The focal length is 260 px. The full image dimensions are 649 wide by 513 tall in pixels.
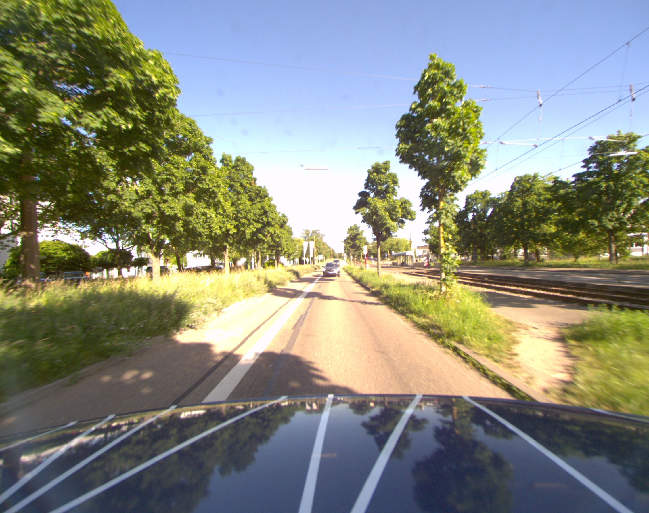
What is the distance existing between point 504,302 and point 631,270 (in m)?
23.2

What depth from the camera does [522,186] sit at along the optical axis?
3709 centimetres

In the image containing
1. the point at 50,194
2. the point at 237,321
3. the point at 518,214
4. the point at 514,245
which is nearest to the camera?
the point at 237,321

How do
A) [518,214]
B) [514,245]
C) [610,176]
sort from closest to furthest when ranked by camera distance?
[610,176]
[518,214]
[514,245]

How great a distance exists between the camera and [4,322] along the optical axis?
183 inches

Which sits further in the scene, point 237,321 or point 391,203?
point 391,203

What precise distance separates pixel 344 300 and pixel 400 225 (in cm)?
954

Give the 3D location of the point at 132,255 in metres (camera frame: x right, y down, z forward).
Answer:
(-28.68, -0.05, 39.96)

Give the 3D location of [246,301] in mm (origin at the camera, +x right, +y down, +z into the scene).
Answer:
(-3283, 1901, 11109)

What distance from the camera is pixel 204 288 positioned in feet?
31.9

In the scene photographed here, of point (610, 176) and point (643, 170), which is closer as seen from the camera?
point (643, 170)

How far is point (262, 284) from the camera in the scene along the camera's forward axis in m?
13.7

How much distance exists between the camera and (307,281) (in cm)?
2331

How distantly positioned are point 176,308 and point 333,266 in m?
23.5

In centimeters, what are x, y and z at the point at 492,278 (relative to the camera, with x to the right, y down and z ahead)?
(1303, 168, 1984)

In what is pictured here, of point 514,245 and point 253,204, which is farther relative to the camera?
point 514,245

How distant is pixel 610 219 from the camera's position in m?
24.6

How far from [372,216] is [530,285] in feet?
33.4

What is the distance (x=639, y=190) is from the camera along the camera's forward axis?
75.8 ft

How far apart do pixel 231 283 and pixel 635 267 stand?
3335 centimetres

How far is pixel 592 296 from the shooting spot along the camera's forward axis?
35.7 feet

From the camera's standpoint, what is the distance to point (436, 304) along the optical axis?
22.0 ft

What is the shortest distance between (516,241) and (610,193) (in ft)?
40.7
